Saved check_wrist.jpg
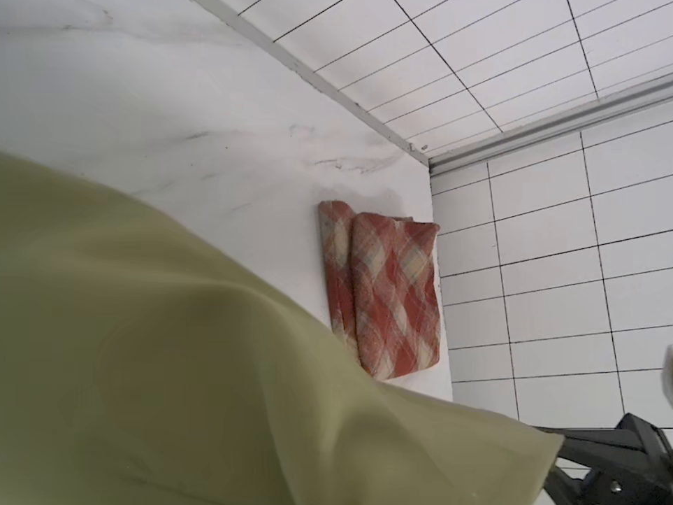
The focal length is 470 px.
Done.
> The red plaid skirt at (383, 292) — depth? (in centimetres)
As far as I can tell, the red plaid skirt at (383, 292) is 61.9 cm from the camera.
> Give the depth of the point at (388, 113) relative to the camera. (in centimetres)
The distance between the lens and the point at (388, 113) is 79.2 cm.
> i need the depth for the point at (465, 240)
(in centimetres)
The camera sees the point at (465, 240) at a depth of 91.4 cm.
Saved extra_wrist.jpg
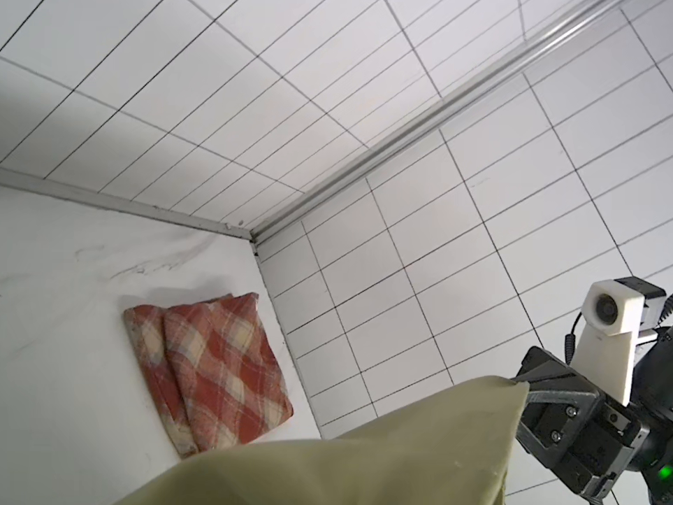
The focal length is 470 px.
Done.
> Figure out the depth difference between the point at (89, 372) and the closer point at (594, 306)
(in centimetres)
Compared with the point at (594, 306), the point at (89, 372) is farther from the lens by 20.4 cm.
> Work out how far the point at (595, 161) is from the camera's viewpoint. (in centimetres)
The point at (595, 161) lies at roughly 77.6 cm from the camera.
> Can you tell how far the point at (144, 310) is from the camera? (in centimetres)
From where the picture was taken, the point at (144, 310) is about 62.1 cm away.
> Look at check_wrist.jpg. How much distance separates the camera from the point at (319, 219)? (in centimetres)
The camera sees the point at (319, 219) at a depth of 57.8 cm.
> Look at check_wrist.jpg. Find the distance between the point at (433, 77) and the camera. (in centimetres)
The camera is separated from the point at (433, 77) by 71.2 cm.
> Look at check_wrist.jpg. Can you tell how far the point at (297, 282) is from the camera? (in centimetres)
Seen from the camera, the point at (297, 282) lies at a depth of 54.0 cm.
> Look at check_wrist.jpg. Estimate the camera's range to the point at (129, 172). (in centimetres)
Looking through the camera, the point at (129, 172) is about 38.5 cm away.
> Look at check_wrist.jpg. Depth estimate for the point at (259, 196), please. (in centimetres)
Along the camera's viewing axis, the point at (259, 196) is 51.6 cm out.
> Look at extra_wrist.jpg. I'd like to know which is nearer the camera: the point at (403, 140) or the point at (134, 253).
Depth-wise, of the point at (403, 140) and the point at (134, 253), the nearer is the point at (134, 253).
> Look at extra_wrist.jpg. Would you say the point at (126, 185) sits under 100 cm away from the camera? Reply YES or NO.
YES
